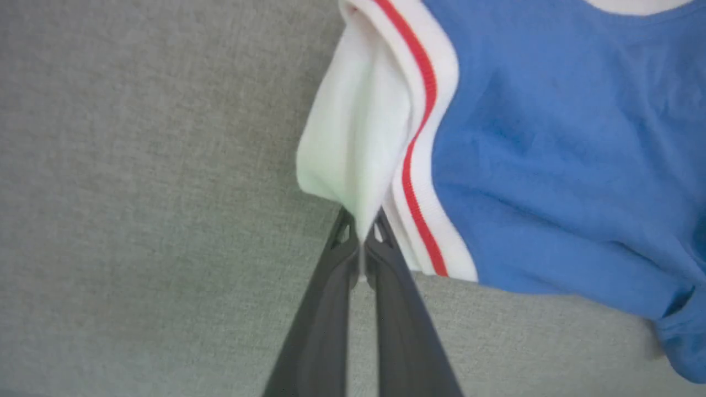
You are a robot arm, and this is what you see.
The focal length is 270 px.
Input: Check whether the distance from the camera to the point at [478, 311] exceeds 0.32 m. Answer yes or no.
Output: No.
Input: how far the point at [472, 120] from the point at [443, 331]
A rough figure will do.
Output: A straight line from the point at [472, 120] to the point at [443, 331] would be 0.11 m long.
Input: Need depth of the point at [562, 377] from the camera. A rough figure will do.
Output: By my estimate, the point at [562, 377] is 0.17 m from the camera.
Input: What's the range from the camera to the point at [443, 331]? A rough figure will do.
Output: The distance between the lens and the point at [443, 331] is 0.14 m.
